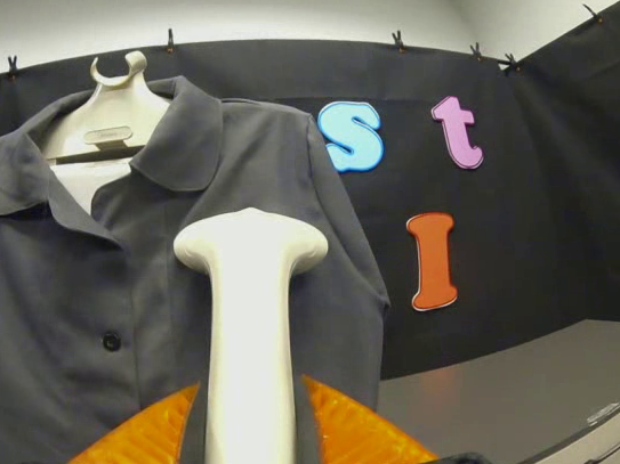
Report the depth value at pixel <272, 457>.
Approximately 3.7 inches
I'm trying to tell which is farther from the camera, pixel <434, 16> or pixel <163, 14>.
Pixel <434, 16>
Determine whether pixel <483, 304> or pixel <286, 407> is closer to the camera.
Pixel <286, 407>
